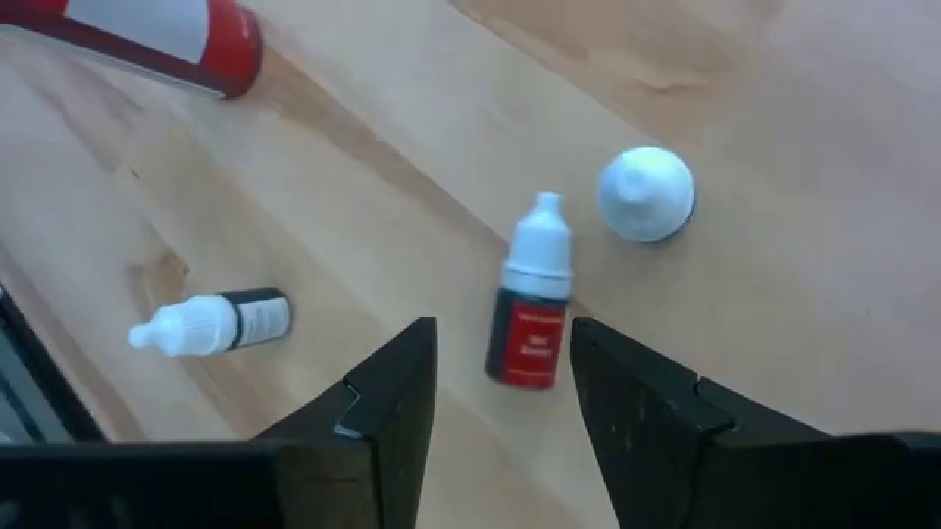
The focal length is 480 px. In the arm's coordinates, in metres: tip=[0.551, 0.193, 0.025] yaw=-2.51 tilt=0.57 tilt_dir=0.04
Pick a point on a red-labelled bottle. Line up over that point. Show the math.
Red-labelled bottle: at (530, 312)
Where the gripper would land: (524, 339)
Gap right in the image ~ 0.001 m
Gap up in the image ~ 0.007 m
Image right, in the arm's axes = (cos(yaw), sin(yaw)) = (cos(-2.51), sin(-2.51)) = (-0.807, -0.590)
Image up, in the arm's axes = (-sin(yaw), cos(yaw)) = (0.590, -0.807)
Move = gap right * image right + gap up * image up = 0.001 * (-0.807, -0.590) + 0.007 * (0.590, -0.807) = (0.003, -0.006) m
Goal = tip + move = (0.551, 0.193) + (0.003, -0.006) = (0.554, 0.187) m
Distance to move = sqrt(0.003**2 + (-0.006)**2) = 0.007 m
Lined up before moving (within 0.02 m)? 0.007 < 0.02, so yes
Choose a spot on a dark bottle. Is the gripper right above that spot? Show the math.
Dark bottle: at (215, 322)
Where the gripper would land: (524, 339)
Gap right in the image ~ -0.091 m
Gap up in the image ~ -0.001 m
Image right, in the arm's axes = (cos(yaw), sin(yaw)) = (cos(-2.51), sin(-2.51)) = (-0.807, -0.590)
Image up, in the arm's axes = (-sin(yaw), cos(yaw)) = (0.590, -0.807)
Move = gap right * image right + gap up * image up = -0.091 * (-0.807, -0.590) + (-0.001) * (0.590, -0.807) = (0.073, 0.054) m
Goal = tip + move = (0.551, 0.193) + (0.073, 0.054) = (0.624, 0.247) m
Distance to move = sqrt(0.073**2 + 0.054**2) = 0.091 m
Lined up (within 0.02 m)? 0.091 >= 0.02, so no
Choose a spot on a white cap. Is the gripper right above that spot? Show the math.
White cap: at (644, 193)
Where the gripper would land: (524, 339)
Gap right in the image ~ 0.027 m
Gap up in the image ~ 0.034 m
Image right, in the arm's axes = (cos(yaw), sin(yaw)) = (cos(-2.51), sin(-2.51)) = (-0.807, -0.590)
Image up, in the arm's axes = (-sin(yaw), cos(yaw)) = (0.590, -0.807)
Move = gap right * image right + gap up * image up = 0.027 * (-0.807, -0.590) + 0.034 * (0.590, -0.807) = (-0.002, -0.043) m
Goal = tip + move = (0.551, 0.193) + (-0.002, -0.043) = (0.549, 0.150) m
Distance to move = sqrt((-0.002)**2 + (-0.043)**2) = 0.043 m
Lined up (within 0.02 m)? 0.043 >= 0.02, so no
